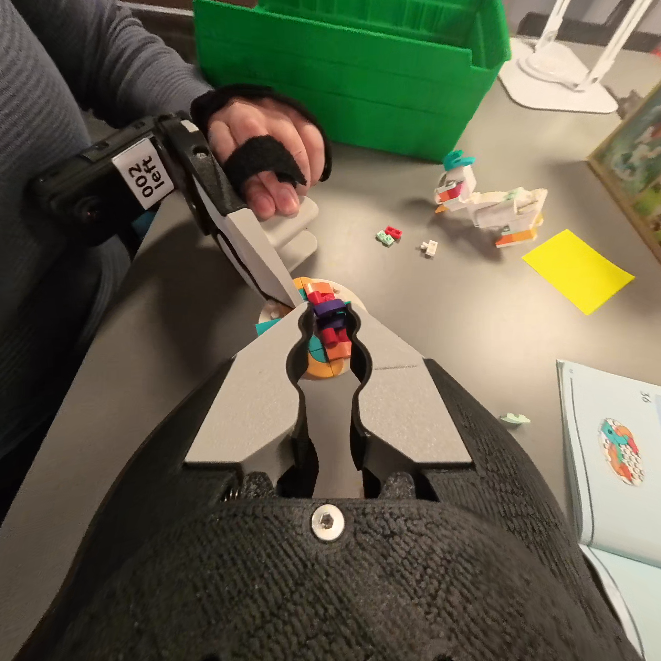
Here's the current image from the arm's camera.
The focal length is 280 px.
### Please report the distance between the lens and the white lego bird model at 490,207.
Depth: 0.259 metres.

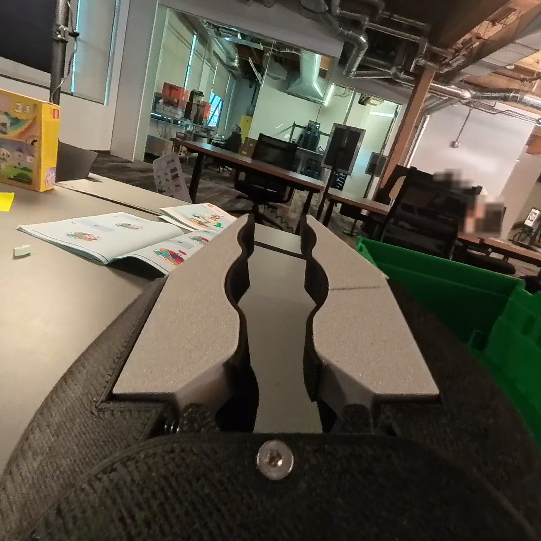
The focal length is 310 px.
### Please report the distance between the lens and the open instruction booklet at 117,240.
Depth: 0.412 metres.

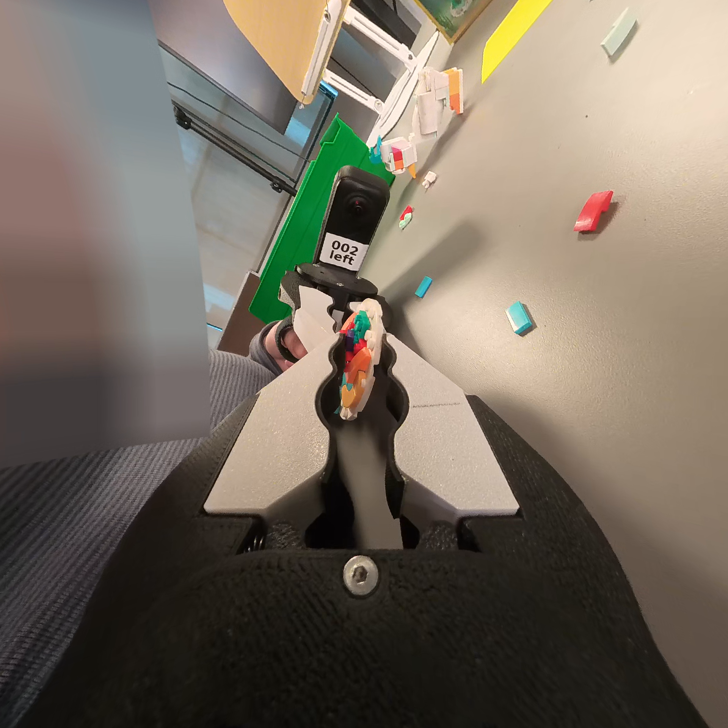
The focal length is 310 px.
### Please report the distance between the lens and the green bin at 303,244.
Depth: 0.431 metres.

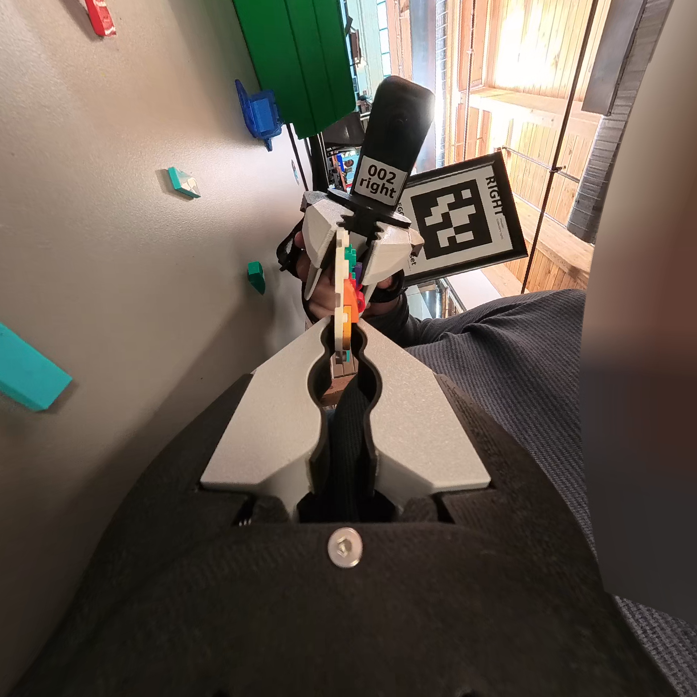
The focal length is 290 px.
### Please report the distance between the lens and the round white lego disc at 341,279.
Depth: 0.112 metres.

